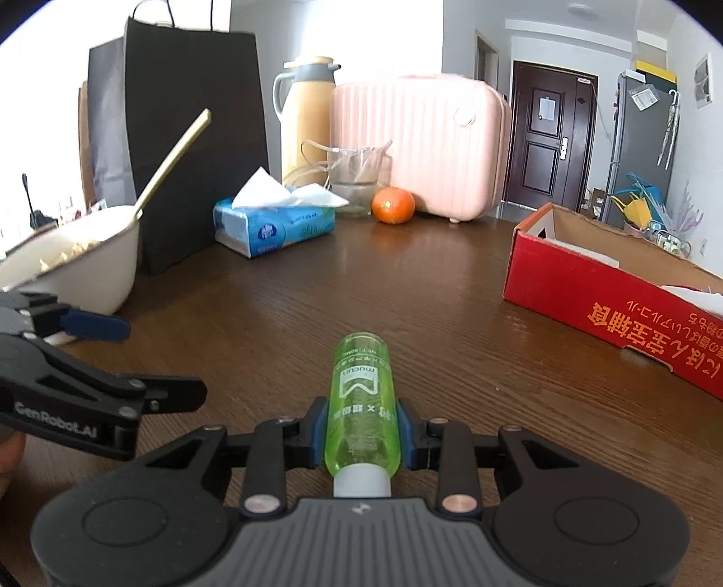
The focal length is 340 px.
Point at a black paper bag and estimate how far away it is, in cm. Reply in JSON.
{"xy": [152, 80], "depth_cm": 24.8}
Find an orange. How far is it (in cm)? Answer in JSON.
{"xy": [392, 207], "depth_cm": 46.6}
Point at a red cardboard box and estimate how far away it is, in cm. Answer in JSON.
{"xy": [621, 306], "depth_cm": 22.6}
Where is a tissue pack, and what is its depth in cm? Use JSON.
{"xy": [249, 231], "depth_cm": 35.1}
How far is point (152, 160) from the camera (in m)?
0.290
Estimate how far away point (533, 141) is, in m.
3.583
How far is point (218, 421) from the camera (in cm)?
17.9
